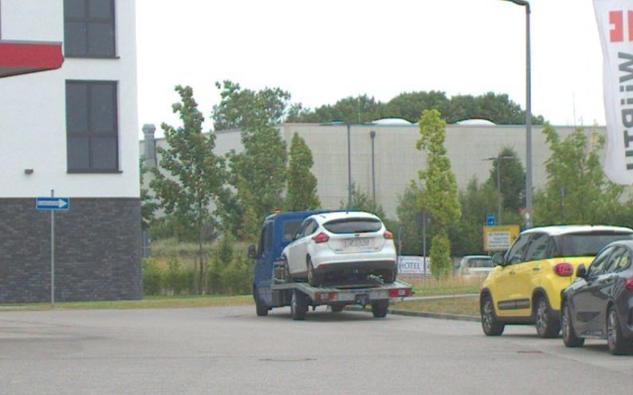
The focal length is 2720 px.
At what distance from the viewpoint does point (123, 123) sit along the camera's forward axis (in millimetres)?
76160

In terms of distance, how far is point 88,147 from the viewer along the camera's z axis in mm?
75163

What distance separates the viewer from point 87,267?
2954 inches

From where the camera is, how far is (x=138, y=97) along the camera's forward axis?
7616 cm

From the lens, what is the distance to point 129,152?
76.2 metres

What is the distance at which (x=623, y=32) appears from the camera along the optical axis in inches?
2229
